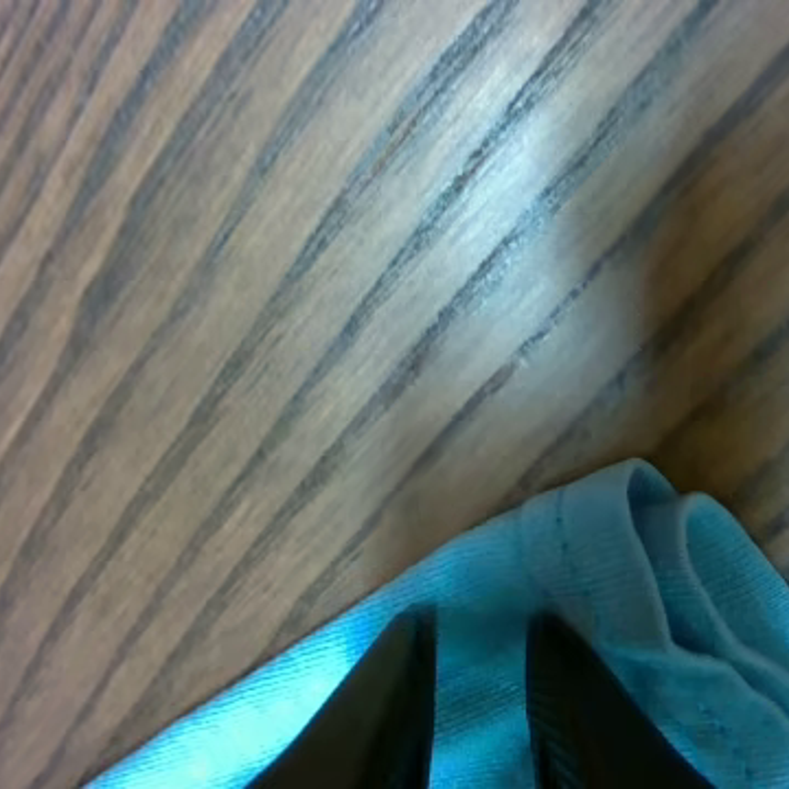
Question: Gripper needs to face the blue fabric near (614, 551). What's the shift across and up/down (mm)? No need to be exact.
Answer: 17 millimetres to the right; 17 millimetres up

